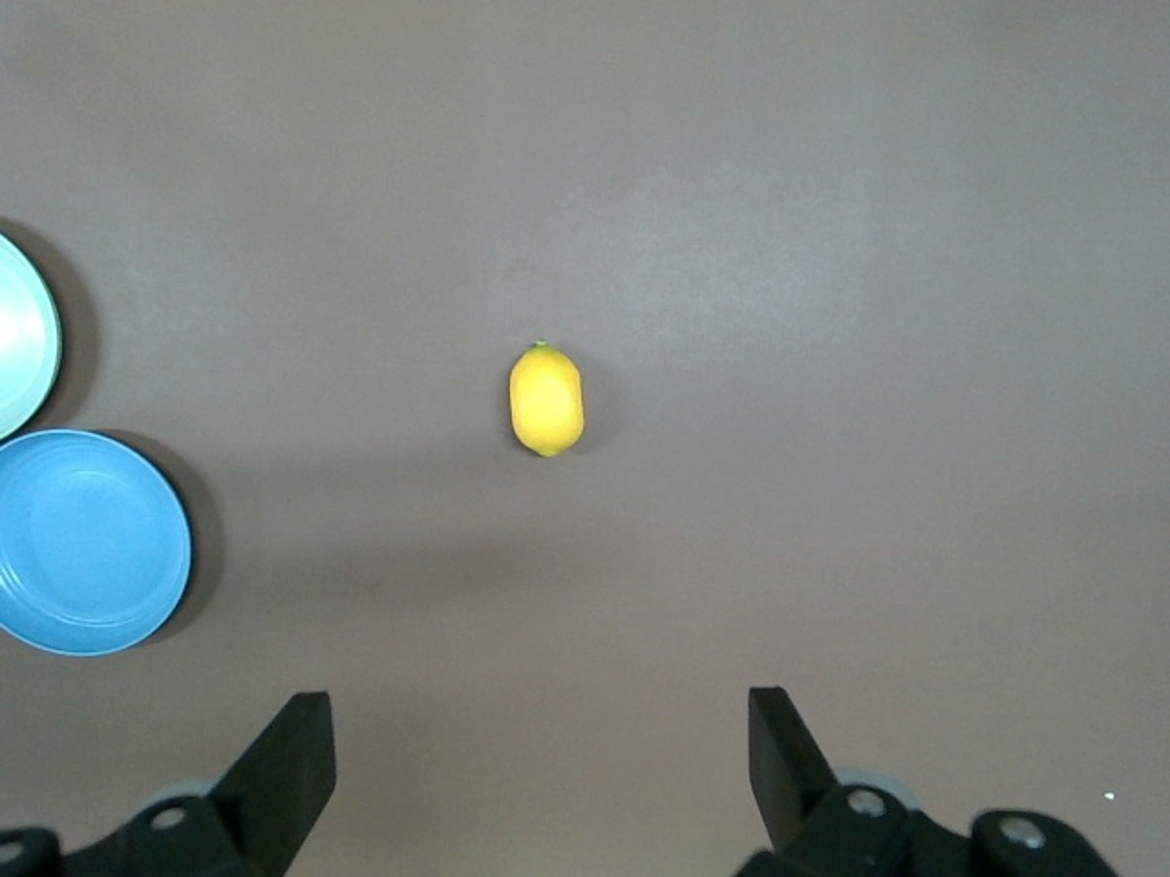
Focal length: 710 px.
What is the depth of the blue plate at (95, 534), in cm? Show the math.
True size ≈ 19.5 cm
Edges: (95, 433), (95, 655)
Size in the image = 655 - 433 = 222 px
Depth = focal length · true size / size in the image = 710 · 19.5 / 222 = 62.4 cm
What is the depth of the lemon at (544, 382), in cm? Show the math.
True size ≈ 9.2 cm
Edges: (542, 340), (550, 455)
Size in the image = √((550 - 542)² + (455 - 340)²) = 115 px
Depth = focal length · true size / size in the image = 710 · 9.2 / 115 = 56.8 cm
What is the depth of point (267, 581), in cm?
62.3
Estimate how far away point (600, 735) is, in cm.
63.8
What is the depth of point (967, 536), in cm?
61.3
